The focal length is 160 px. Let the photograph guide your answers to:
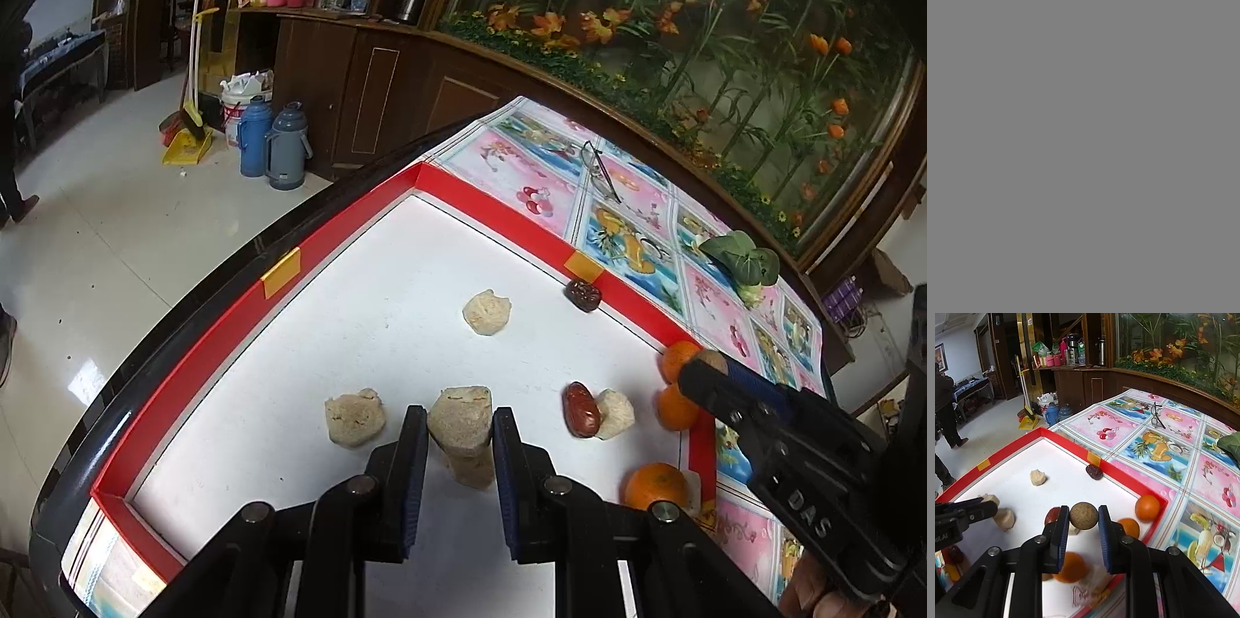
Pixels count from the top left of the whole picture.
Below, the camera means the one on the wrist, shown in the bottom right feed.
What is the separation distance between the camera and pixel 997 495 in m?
0.195

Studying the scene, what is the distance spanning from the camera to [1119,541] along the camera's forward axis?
76 mm

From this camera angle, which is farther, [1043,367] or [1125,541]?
[1043,367]

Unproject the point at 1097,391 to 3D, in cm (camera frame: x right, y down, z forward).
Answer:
(9.4, -65.8, 127.0)

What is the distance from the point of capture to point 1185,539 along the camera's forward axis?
14.9 cm

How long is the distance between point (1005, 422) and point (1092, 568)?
2404 mm

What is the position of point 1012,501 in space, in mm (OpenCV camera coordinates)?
(-101, 48, 189)

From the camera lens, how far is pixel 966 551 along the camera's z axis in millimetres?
130

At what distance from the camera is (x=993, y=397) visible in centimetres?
280.5

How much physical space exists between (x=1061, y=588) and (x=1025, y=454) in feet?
0.715

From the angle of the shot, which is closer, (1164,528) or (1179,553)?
(1179,553)

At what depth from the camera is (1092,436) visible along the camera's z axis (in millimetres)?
306

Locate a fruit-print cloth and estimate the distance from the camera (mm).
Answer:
(1210,482), 209 mm

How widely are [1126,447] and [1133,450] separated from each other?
15 mm

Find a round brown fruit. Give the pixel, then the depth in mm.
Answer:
(1083, 515), 110 mm

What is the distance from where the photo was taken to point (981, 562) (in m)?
0.050

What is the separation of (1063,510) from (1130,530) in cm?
7.5

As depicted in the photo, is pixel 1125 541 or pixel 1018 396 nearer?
pixel 1125 541

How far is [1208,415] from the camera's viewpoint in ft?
2.598
